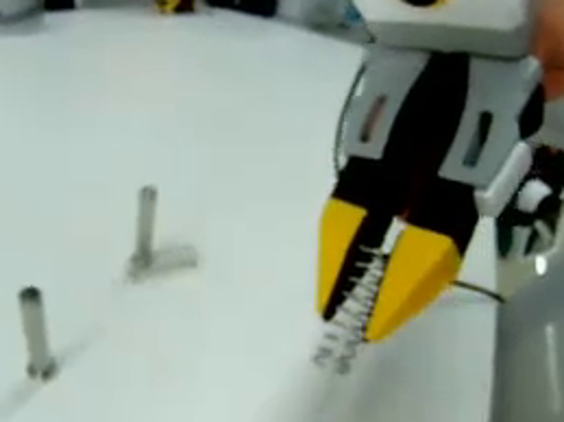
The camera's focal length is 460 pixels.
From the viewpoint of this photo, the surface at x=299, y=112 is seventy-one centimetres away.
The distance from the camera to the surface at x=212, y=412 exceeds that to the surface at x=508, y=133 by six centimetres.
From the viewpoint of this photo, the surface at x=338, y=179 is twenty centimetres away.
The camera sees the surface at x=491, y=346 at a depth of thirty-three centimetres.
Comparing the surface at x=364, y=353 and the surface at x=275, y=199, the more distant object is the surface at x=275, y=199.
